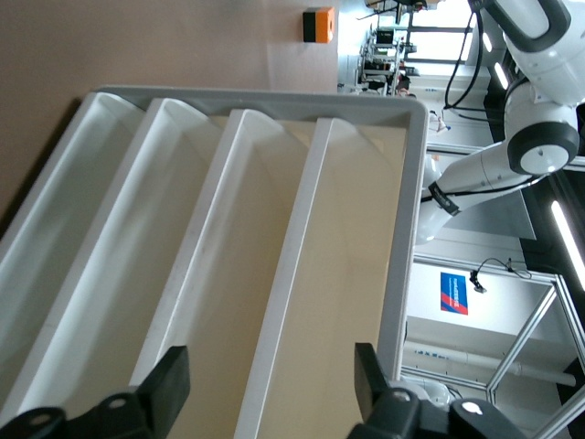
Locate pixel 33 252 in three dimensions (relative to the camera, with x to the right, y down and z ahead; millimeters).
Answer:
(-194, 22, 260)

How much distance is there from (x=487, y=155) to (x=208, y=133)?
559 mm

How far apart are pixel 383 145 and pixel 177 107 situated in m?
0.16

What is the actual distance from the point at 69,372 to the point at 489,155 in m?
0.69

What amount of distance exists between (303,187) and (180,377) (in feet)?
0.43

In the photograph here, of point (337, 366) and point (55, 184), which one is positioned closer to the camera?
point (337, 366)

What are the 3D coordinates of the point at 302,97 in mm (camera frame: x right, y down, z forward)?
(5, -90, 254)

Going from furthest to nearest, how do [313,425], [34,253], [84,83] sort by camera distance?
[84,83]
[34,253]
[313,425]

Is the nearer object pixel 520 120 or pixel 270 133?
pixel 270 133

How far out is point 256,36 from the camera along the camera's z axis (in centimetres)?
62.5

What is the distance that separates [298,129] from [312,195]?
69 millimetres

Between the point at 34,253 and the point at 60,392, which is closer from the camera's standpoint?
the point at 60,392

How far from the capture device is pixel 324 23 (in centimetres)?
83.9

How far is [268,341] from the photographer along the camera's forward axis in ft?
0.64

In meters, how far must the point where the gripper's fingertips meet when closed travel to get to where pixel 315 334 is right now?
0.05

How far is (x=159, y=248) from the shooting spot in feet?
0.90

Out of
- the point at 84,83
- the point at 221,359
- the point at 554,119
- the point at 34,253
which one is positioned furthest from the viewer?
the point at 554,119

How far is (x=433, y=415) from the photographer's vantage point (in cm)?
10.6

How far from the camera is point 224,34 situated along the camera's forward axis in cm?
51.8

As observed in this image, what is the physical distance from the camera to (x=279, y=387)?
0.19 meters

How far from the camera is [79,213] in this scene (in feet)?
0.93

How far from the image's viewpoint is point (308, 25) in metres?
0.85

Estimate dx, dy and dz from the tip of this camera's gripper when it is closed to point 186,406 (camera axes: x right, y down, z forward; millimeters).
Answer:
(-54, 46, 43)

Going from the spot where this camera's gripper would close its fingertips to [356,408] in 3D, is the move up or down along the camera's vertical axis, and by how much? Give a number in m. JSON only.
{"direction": "down", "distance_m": 0.042}

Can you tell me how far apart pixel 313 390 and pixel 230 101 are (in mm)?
209

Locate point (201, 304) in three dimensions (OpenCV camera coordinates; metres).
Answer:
(-0.061, 0.052, 0.229)

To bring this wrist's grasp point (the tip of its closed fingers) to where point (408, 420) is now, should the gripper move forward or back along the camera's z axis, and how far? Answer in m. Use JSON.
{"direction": "back", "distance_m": 0.067}
